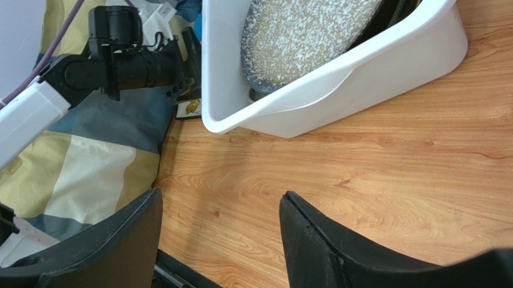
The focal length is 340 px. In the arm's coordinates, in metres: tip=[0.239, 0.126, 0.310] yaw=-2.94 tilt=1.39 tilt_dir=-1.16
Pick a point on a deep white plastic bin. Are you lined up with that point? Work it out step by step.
Deep white plastic bin: pixel (417, 51)
Going straight down, the gripper lands at: (452, 249)
Error right in the picture ≈ 0.043 m, ignoring height (the point only appears left of the landing spot because of the viewpoint)
Error up in the picture ≈ 0.167 m
Picture right, in the arm's axes = (cos(yaw), sin(yaw)) = (cos(-2.94), sin(-2.94)) = (-0.980, -0.200)
Picture up, in the arm's axes = (-sin(yaw), cos(yaw)) = (0.200, -0.980)
Move = error right × picture right + error up × picture up = 0.043 × (-0.980, -0.200) + 0.167 × (0.200, -0.980) = (-0.009, -0.172) m
Goal = tip + move = (0.239, 0.126) + (-0.009, -0.172) = (0.230, -0.046) m
Distance to move = √((-0.009)² + (-0.172)²) = 0.172 m
Lined up (within 0.02 m)? 0.172 ≥ 0.02, so no
